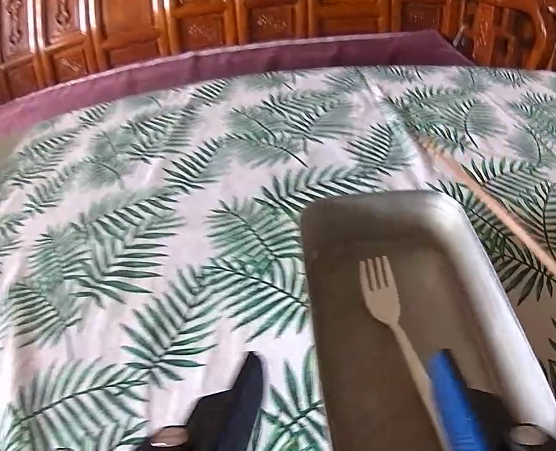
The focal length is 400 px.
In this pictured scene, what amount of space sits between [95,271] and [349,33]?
111.5 centimetres

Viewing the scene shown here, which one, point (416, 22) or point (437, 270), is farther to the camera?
point (416, 22)

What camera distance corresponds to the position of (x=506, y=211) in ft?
1.11

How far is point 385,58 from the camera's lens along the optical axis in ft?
3.16

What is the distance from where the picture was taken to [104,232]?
37.4 centimetres

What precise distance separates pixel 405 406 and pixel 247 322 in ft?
0.41

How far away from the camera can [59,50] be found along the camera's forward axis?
113.4cm

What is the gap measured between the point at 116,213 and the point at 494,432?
0.40 metres

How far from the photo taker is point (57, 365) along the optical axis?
0.27 metres

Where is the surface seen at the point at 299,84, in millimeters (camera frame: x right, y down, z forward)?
(27, -218, 587)

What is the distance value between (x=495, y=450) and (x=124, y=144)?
534mm

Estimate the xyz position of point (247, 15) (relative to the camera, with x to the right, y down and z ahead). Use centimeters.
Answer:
(-12.0, -65.7, 112.4)

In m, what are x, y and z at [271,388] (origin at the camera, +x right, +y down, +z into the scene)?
(-0.006, 0.103, 0.241)

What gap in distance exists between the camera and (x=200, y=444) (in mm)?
81

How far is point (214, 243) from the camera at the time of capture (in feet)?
1.13

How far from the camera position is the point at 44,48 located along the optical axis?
1123mm

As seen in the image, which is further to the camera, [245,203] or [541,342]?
[245,203]

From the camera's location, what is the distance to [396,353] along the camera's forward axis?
246 millimetres

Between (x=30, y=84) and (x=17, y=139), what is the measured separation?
31.60 inches

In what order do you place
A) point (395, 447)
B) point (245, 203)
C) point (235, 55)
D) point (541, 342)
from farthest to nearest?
point (235, 55) → point (245, 203) → point (541, 342) → point (395, 447)

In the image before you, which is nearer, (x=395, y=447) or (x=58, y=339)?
(x=395, y=447)

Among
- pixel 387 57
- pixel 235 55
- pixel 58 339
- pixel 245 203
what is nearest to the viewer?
pixel 58 339

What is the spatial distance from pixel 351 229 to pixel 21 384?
29.8cm
